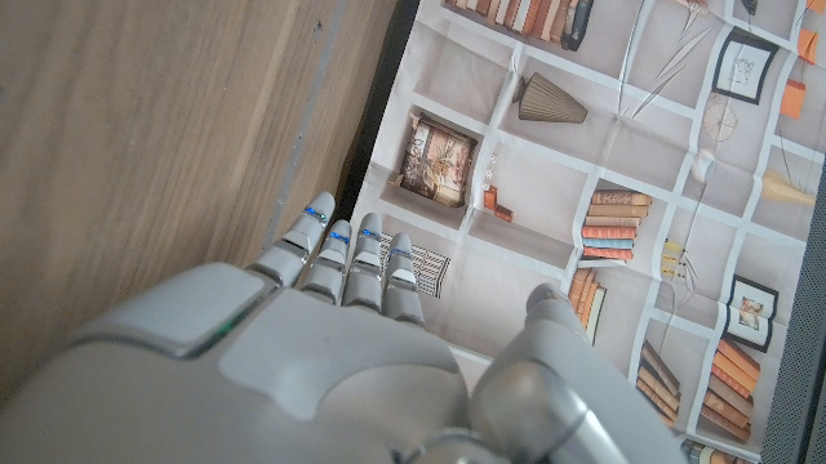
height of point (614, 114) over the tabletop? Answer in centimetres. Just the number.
42.9

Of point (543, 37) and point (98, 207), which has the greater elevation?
point (543, 37)

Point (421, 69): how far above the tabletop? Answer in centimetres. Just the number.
7.4

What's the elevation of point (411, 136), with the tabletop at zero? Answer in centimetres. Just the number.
9.2

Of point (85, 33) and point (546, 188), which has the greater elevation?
point (546, 188)

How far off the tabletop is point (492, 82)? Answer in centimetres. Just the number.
19.8

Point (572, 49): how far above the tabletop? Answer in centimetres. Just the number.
32.2

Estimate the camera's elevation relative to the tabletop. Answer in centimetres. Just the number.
11.5

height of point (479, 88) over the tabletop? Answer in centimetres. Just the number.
18.0

